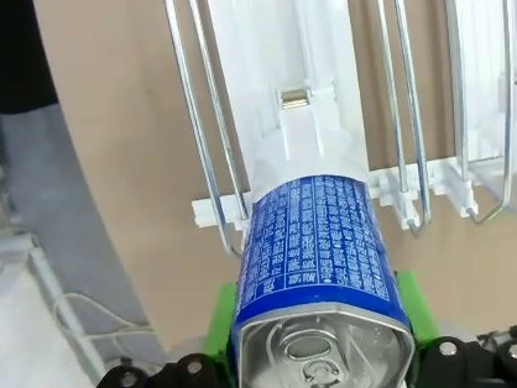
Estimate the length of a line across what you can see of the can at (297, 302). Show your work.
Actual size ≈ 4.4 cm
Edge pixels: (235, 311), (396, 288)
Size in pixels = √((396 − 235)² + (311 − 288)²) = 163 px
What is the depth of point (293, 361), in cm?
11.0
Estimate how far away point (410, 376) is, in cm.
10.9
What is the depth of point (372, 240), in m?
0.14
